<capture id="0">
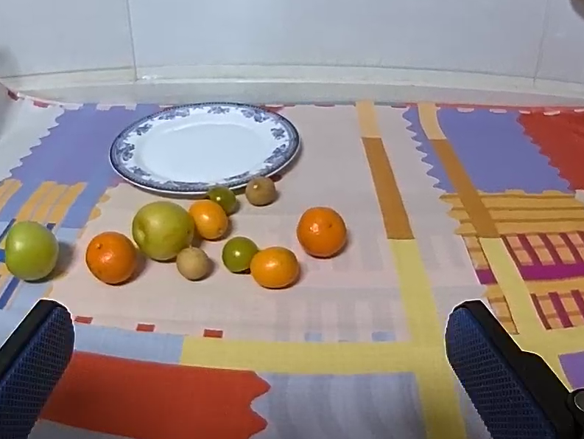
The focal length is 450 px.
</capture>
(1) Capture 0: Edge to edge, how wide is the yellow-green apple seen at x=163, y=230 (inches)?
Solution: 1.9
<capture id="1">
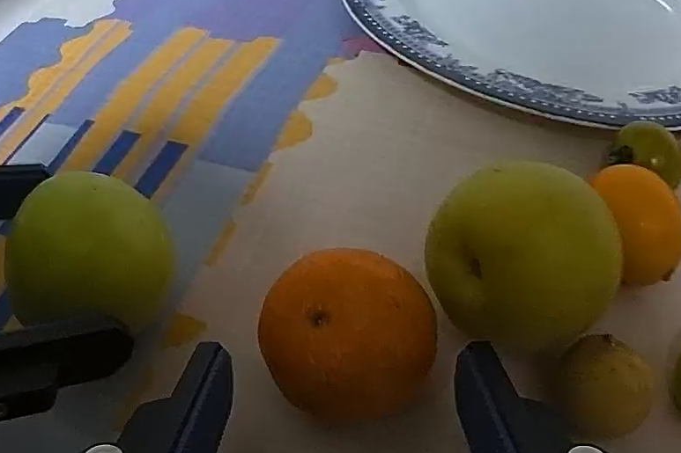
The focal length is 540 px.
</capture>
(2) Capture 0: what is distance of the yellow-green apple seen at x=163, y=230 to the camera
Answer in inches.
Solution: 13.7
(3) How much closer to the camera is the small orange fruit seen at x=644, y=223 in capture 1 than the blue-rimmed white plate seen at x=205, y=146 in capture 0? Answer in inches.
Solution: 15.8
